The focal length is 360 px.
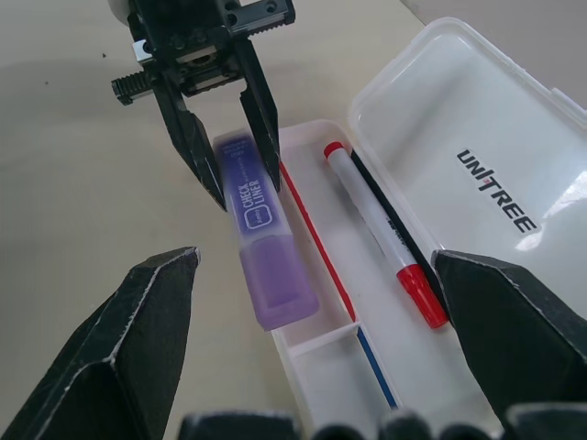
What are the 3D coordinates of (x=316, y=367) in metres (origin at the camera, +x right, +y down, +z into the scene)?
(0.013, 0.070, 0.174)

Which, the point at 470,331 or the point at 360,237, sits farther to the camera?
the point at 360,237

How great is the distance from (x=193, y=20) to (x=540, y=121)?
168 mm

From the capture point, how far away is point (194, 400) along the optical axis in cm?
16.5

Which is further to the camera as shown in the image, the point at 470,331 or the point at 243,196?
the point at 243,196

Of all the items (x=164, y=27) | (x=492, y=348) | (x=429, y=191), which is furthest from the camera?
(x=429, y=191)

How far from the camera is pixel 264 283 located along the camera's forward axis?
0.154 m

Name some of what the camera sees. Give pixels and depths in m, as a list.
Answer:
- purple highlighter (265,247): 0.159 m

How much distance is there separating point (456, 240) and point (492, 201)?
0.086ft

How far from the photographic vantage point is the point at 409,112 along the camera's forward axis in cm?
22.2

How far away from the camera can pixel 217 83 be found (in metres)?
0.198

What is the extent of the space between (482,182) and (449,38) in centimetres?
9.0

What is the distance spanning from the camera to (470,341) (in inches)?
3.36

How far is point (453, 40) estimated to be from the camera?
20.9 centimetres

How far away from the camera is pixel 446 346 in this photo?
176 millimetres

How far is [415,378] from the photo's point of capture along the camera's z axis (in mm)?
169

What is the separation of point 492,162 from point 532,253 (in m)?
0.049

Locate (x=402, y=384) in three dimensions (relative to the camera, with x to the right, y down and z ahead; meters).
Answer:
(0.052, 0.076, 0.168)
